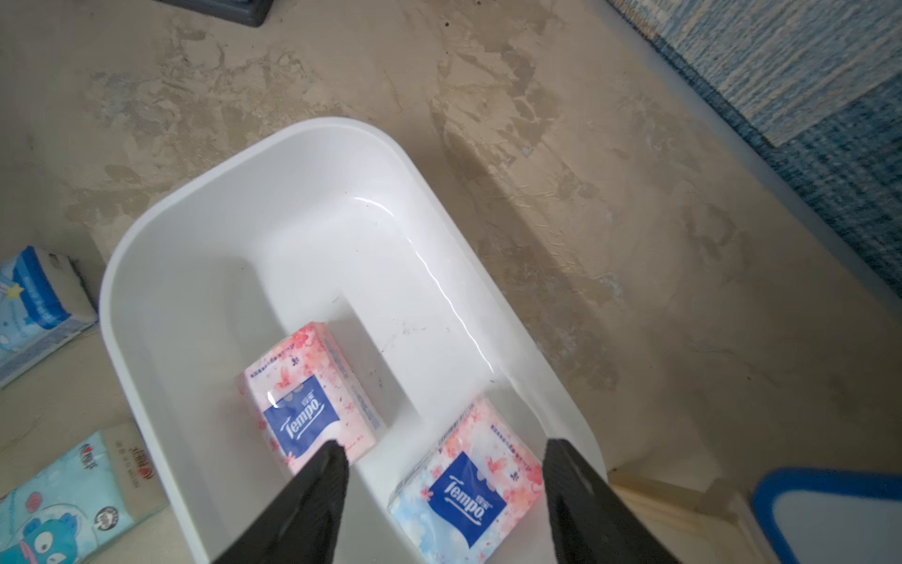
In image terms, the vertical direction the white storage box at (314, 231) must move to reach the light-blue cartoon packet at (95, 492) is down.
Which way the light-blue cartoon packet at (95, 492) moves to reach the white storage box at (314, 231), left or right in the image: right.
